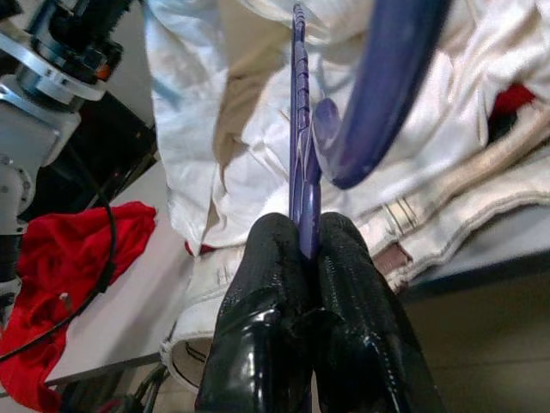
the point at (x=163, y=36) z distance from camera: 27.3 cm
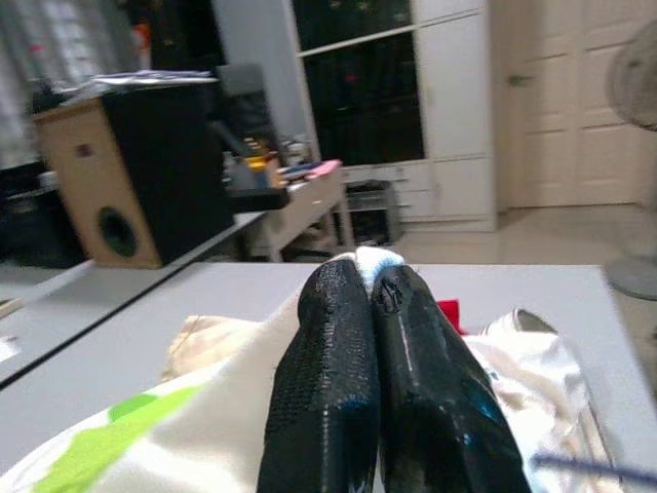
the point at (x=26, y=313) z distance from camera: 76.1 cm
